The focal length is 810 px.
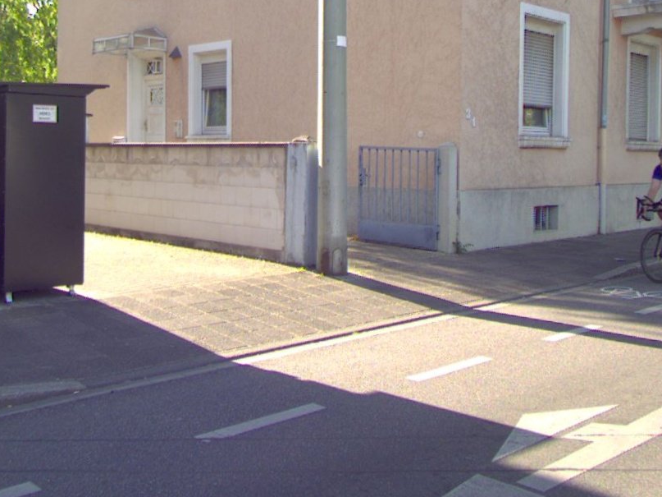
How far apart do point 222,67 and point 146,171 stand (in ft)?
15.4

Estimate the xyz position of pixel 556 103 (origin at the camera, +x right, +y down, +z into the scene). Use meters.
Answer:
(3.90, -2.48, 15.05)

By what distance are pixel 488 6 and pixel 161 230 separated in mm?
6001

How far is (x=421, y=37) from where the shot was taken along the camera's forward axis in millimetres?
12829

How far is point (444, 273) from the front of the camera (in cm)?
1053

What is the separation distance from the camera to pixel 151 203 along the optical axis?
1201 centimetres

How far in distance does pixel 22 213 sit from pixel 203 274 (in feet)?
7.81

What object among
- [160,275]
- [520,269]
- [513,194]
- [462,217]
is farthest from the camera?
[513,194]

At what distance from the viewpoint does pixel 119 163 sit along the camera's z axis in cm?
1249

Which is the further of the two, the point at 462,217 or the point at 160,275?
the point at 462,217

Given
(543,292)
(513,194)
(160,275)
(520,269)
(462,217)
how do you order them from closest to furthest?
(160,275)
(543,292)
(520,269)
(462,217)
(513,194)

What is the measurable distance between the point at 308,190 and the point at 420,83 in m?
3.86

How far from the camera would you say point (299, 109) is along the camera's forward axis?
14584 mm

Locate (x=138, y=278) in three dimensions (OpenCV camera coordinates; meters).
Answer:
(-2.04, 0.32, 8.51)

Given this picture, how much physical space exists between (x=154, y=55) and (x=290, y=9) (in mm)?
4557

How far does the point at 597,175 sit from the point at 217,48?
751 centimetres

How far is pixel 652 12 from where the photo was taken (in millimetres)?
16236

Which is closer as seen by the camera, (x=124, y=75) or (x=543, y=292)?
(x=543, y=292)

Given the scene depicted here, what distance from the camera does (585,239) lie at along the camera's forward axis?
14448 millimetres

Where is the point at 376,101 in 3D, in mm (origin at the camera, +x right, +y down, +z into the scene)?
(736, -2308, 13476)

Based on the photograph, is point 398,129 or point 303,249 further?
point 398,129

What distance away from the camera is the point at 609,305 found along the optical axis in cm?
915

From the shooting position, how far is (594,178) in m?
15.9
